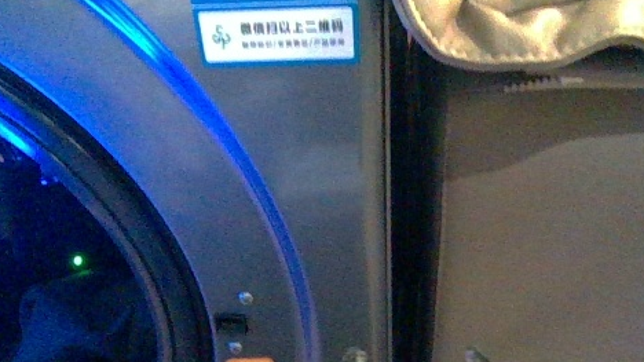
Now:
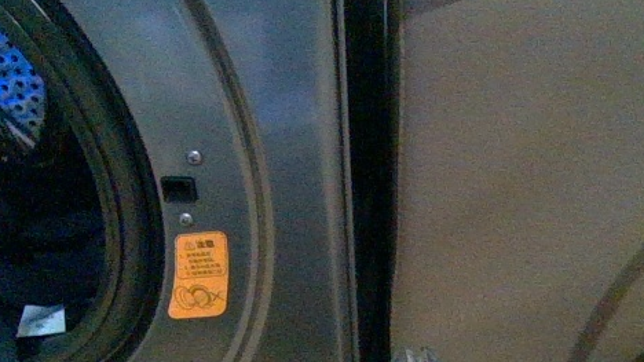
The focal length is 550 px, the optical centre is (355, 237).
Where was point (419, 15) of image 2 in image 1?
[461, 176]
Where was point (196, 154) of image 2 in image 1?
[248, 296]
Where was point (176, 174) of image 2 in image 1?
[229, 311]
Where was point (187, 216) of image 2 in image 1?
[238, 345]
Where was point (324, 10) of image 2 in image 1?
[374, 185]
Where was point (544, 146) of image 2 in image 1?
[574, 289]
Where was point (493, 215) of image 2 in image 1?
[523, 343]
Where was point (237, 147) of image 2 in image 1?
[288, 292]
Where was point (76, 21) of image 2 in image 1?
[144, 188]
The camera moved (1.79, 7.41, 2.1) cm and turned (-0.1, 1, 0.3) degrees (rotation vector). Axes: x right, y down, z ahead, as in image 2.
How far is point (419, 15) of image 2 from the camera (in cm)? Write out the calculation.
In image 1: (461, 176)
Lens distortion: small
With the camera's turn undone = (461, 176) rotated by (0.1, -1, -0.3) degrees = (451, 175)
Shift in y = 175 - 15 = 160 px
Pixels from centre = 175 - 237 = -62 px
Depth = (focal length * move down - pixels from centre * move ahead) / shift = (550 * 7.41 - (-62) * 2.1) / 160 = (4075.5 - (-130.2)) / 160 = 4205.7 / 160 = 26.3 cm
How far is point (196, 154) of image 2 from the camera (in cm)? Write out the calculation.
In image 1: (248, 296)
Lens distortion: small
With the camera's turn undone = (248, 296) rotated by (0.1, -1, -0.3) degrees = (238, 296)
Shift in y = 296 - 154 = 142 px
Pixels from centre = 296 - 237 = 59 px
Depth = (focal length * move down - pixels from centre * move ahead) / shift = (550 * 7.41 - 59 * 2.1) / 142 = (4075.5 - 123.9) / 142 = 3951.6 / 142 = 27.8 cm
